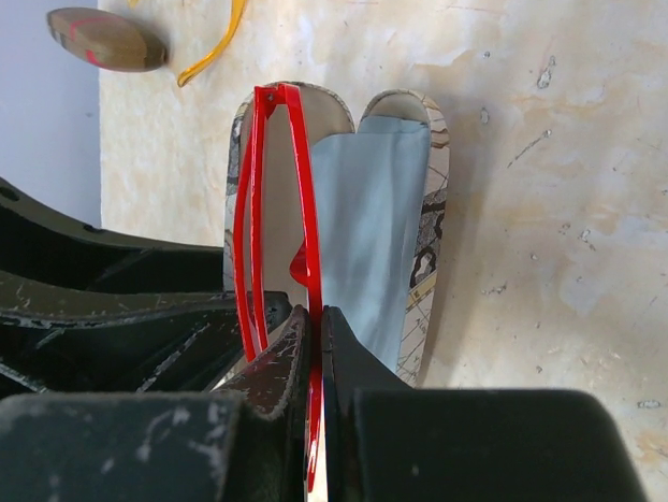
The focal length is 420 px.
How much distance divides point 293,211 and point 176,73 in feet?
0.829

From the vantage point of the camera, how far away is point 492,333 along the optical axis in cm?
17.4

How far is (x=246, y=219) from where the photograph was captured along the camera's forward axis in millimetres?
145

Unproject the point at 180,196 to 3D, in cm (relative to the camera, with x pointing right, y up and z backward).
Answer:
(-13.5, 4.8, -37.1)

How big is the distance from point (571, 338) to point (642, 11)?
0.106 m

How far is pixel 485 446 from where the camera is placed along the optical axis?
0.103 feet

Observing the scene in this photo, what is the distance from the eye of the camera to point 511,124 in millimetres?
157

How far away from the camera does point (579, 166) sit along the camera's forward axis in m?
0.143

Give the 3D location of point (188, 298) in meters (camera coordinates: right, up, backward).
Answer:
(-0.056, -0.018, -0.161)

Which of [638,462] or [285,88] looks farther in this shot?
[638,462]

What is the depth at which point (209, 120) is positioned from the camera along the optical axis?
0.318m

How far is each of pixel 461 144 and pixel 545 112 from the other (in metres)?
0.034

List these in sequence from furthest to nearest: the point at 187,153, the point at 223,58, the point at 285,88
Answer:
the point at 187,153, the point at 223,58, the point at 285,88

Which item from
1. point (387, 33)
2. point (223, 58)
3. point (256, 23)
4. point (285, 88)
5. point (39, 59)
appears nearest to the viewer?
point (285, 88)

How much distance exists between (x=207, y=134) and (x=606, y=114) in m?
0.266

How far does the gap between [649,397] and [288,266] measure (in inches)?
5.27

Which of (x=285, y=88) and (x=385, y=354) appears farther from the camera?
(x=385, y=354)

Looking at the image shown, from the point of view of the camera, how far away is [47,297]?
13.5cm

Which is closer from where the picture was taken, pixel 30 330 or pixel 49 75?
pixel 30 330

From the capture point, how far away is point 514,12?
15.1cm

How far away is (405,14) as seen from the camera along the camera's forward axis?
18.4 cm

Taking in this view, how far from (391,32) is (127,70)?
9.68 inches

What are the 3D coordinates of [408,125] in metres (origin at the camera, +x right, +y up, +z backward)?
(0.030, 0.050, -0.168)
